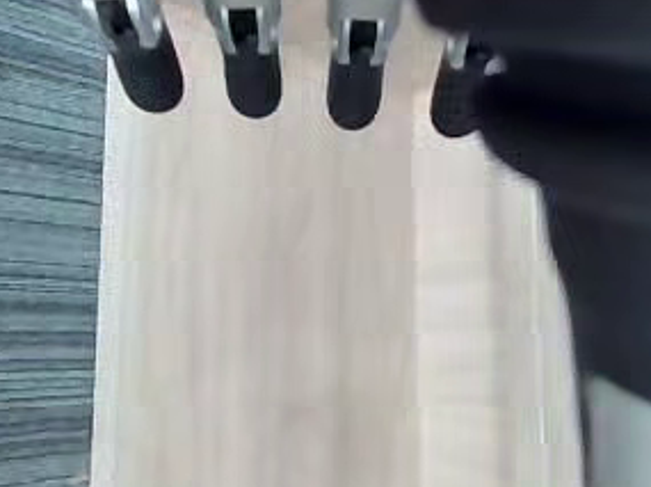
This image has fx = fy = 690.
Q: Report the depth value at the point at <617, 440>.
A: About 0.064 m
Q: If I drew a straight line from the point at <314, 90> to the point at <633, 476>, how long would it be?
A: About 0.666 m
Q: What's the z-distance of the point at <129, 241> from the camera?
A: About 0.593 m
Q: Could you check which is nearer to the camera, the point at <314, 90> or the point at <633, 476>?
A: The point at <633, 476>
